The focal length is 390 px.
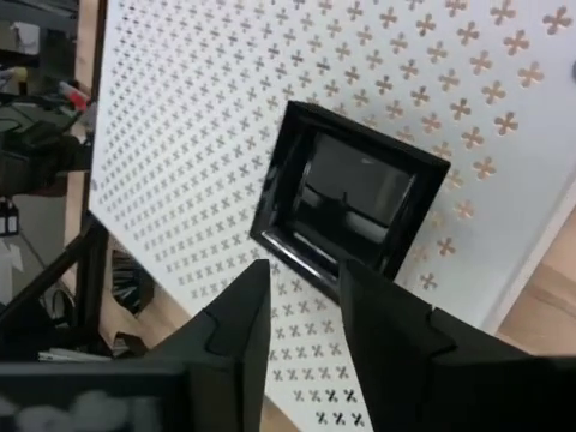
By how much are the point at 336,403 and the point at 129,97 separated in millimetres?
247

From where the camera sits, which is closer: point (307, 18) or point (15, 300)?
point (307, 18)

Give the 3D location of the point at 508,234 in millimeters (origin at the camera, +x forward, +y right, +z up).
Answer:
(134, 74, -6)

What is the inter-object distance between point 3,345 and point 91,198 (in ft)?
1.624

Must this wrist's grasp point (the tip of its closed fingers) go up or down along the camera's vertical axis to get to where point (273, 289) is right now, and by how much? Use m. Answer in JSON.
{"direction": "down", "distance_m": 0.022}

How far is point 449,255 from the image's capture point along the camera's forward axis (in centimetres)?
14.8

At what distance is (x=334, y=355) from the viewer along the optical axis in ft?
0.617

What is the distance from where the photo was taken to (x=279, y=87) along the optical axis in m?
0.191

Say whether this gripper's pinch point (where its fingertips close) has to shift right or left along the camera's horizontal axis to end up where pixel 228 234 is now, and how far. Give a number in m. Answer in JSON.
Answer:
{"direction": "left", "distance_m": 0.042}

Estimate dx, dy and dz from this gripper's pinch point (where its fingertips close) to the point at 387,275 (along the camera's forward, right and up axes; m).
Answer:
(0.036, 0.029, -0.004)

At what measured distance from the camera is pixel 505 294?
0.138 m

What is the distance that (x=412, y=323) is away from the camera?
0.234 ft

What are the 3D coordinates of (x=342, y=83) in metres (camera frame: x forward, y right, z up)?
(0.168, 0.023, 0.057)

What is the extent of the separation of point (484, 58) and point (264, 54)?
104mm

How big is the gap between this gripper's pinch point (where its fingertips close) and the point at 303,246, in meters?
0.057

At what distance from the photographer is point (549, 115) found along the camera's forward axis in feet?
0.401

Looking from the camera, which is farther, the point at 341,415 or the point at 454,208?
the point at 341,415

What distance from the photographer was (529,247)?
0.430 ft

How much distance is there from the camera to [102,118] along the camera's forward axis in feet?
1.036

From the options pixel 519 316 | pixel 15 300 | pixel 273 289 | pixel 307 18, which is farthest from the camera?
pixel 15 300

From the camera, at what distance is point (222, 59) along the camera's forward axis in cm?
21.5

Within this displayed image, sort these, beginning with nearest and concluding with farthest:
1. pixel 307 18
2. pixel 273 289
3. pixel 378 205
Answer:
1. pixel 378 205
2. pixel 307 18
3. pixel 273 289

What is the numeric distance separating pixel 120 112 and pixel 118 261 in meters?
0.364

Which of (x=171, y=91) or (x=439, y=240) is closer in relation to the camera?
(x=439, y=240)

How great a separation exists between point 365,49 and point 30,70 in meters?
3.252

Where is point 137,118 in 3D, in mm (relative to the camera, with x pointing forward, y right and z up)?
(281, -110, 71)

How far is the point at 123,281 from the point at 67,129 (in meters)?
0.247
